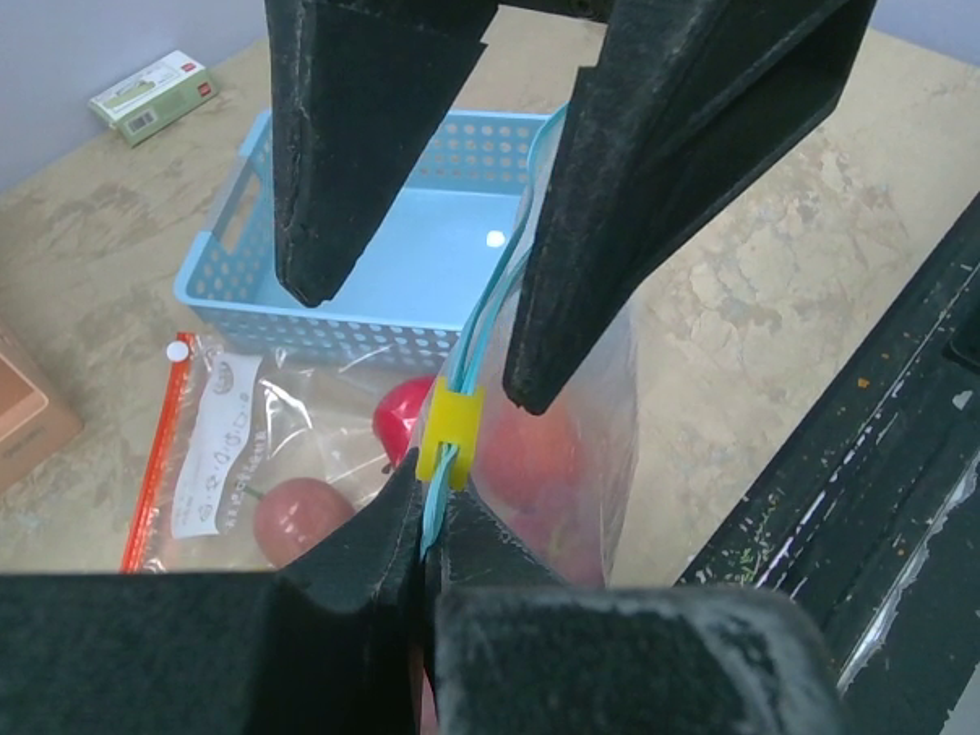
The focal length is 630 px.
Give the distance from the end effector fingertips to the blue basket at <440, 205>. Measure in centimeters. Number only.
44.9
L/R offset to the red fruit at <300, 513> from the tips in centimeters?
left by 9.2
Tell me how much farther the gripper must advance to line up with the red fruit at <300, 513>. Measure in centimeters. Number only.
10.3
